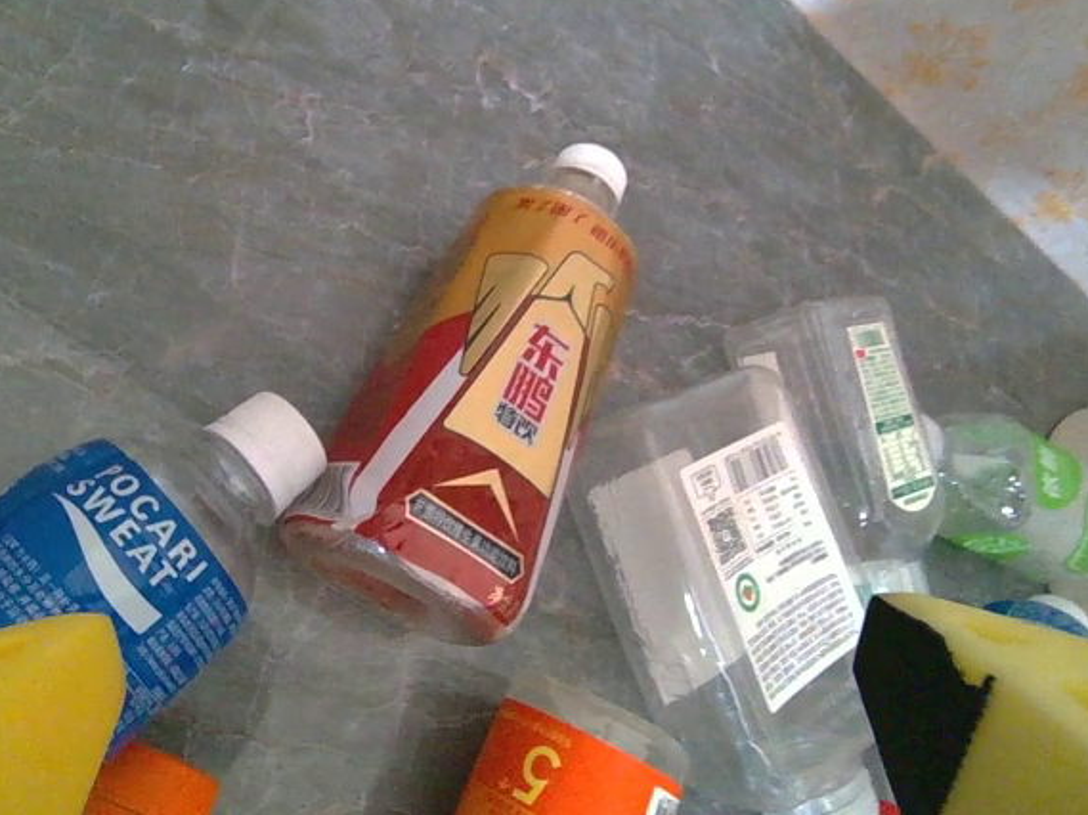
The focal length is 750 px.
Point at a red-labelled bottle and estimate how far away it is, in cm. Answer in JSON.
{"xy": [429, 517], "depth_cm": 19.1}
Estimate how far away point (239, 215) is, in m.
0.262
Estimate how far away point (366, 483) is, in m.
0.197
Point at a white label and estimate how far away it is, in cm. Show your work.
Position in the image: (784, 580)
Opposite edges: (732, 444), (820, 672)
Size in pixels = sqrt((820 - 732)^2 + (672 - 444)^2) = 244 px
True size ≈ 8.3 cm
Depth = focal length * true size / size in pixels = 750 * 8.3 / 244 = 25.5 cm
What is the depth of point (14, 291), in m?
0.222
